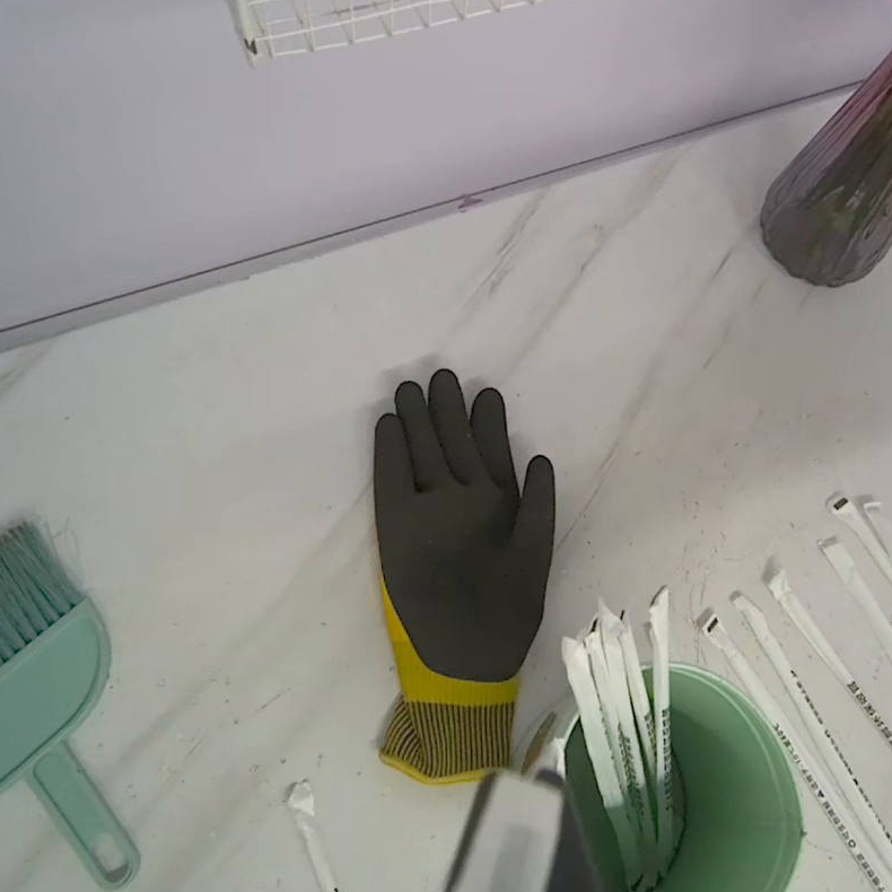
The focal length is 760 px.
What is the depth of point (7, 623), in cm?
43.4
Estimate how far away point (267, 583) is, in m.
0.471
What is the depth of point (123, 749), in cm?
42.5
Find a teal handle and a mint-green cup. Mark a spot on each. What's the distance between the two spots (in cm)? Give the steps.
Teal handle: at (61, 781), depth ≈ 41.1 cm
Mint-green cup: at (731, 866), depth ≈ 35.5 cm
Gap across the image ≈ 34.6 cm
Depth gap = 41.1 - 35.5 = 5.6 cm
Total distance = sqrt(gap across the image^2 + depth gap^2) = sqrt(34.6^2 + 5.6^2) = 35.1 cm
